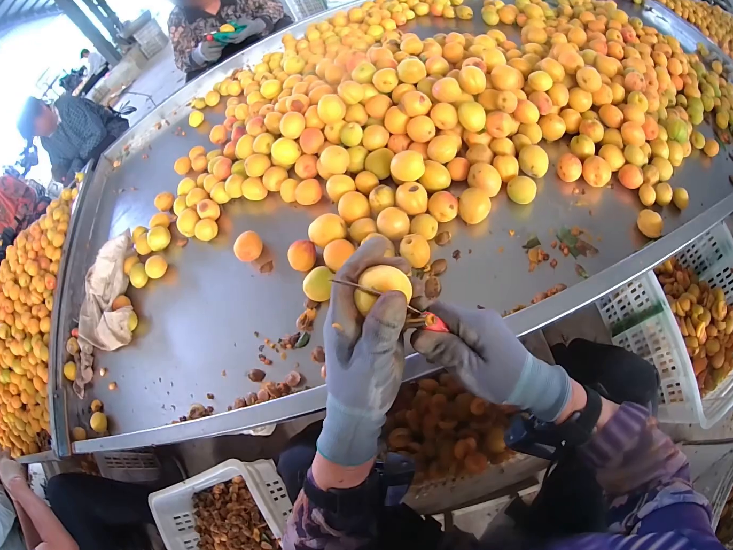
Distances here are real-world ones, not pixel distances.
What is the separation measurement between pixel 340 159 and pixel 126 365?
1.885ft

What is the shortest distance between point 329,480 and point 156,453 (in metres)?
0.99

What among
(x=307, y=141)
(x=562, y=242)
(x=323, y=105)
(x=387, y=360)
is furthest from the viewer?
(x=307, y=141)

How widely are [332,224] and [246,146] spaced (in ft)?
0.89

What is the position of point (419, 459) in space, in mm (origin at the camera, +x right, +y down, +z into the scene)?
(107, 368, 576)

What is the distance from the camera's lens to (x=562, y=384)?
230mm

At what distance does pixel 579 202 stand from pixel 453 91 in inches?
9.72

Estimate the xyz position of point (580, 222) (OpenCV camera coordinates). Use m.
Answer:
(0.302, -0.077, 0.388)

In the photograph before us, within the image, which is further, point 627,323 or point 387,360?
point 627,323

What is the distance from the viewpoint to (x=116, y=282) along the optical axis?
0.55m

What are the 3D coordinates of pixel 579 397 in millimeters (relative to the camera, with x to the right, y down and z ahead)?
(185, 105, 225)

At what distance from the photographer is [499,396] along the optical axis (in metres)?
0.23

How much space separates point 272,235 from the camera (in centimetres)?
54.0

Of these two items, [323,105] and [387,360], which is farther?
[323,105]

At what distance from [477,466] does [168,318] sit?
0.62m

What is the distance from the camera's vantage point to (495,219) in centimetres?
43.1

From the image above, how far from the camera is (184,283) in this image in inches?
21.47

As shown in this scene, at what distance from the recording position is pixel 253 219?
0.57 metres

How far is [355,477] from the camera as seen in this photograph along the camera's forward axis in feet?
0.80

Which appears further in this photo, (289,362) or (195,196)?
(195,196)

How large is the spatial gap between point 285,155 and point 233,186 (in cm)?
11.4

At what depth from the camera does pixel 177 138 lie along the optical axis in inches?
30.77

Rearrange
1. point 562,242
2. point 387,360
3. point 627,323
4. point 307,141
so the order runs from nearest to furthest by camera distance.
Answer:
point 387,360 → point 562,242 → point 307,141 → point 627,323
